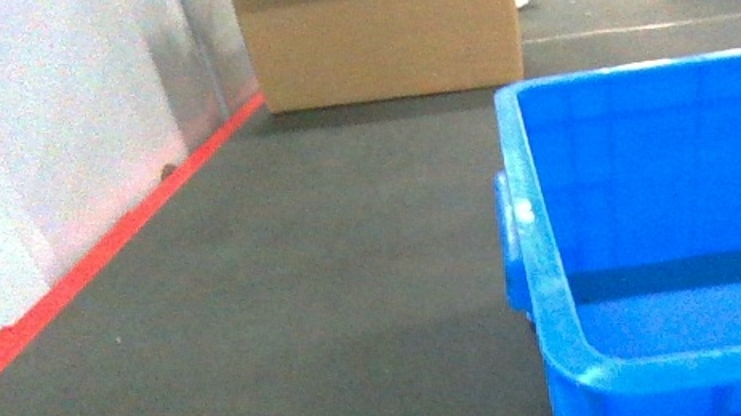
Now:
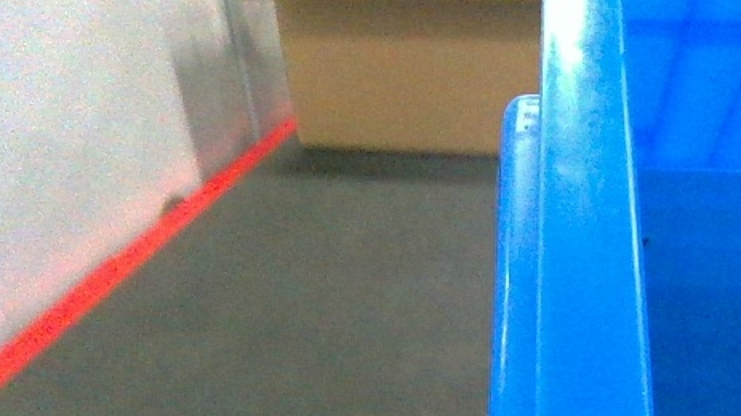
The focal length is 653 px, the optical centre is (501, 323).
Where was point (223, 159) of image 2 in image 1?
[202, 134]
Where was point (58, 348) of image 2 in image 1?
[109, 270]
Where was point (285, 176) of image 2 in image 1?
[263, 136]
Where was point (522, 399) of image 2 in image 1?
moved
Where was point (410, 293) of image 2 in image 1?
[396, 188]
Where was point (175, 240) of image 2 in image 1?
[181, 192]
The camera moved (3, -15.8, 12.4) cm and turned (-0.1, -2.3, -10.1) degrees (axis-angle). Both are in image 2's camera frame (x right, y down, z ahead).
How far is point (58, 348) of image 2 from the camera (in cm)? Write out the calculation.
Match in image 1: (109, 270)
Lens distortion: small
Corrected for the turn = (109, 270) rotated by (0.1, 2.3, 10.1) degrees = (159, 206)
Disparity in y = 206 − 348 = -142 px
Pixels from centre = 206 − 323 = -117 px
Depth = (focal length × move down − pixels from centre × move ahead) / disparity = (653 × (-15.8) − (-117) × 12.4) / (-142) = (-10317.4 − (-1450.8)) / (-142) = -8866.6 / (-142) = 62.4 cm
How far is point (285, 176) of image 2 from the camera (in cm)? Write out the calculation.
Match in image 1: (263, 136)
Lens distortion: small
Corrected for the turn = (263, 136) rotated by (0.1, 2.3, 10.1) degrees = (328, 101)
Disparity in y = 101 − 176 = -75 px
Pixels from centre = 101 − 323 = -222 px
Depth = (focal length × move down − pixels from centre × move ahead) / disparity = (653 × (-15.8) − (-222) × 12.4) / (-75) = (-10317.4 − (-2752.8)) / (-75) = -7564.6 / (-75) = 100.9 cm
